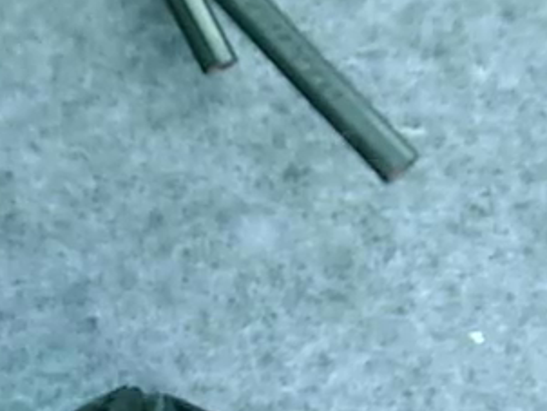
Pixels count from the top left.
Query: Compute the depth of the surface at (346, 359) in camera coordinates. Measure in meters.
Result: Approximately 0.126 m.
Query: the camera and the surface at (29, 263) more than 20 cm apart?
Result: No.
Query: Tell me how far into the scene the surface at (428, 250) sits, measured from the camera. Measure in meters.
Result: Approximately 0.128 m.
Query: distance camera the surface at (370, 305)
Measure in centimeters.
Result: Approximately 12.6 cm.
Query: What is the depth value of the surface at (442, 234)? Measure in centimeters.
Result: Approximately 12.9 cm.
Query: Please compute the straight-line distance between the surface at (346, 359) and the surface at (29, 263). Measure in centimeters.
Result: Approximately 5.0 cm.
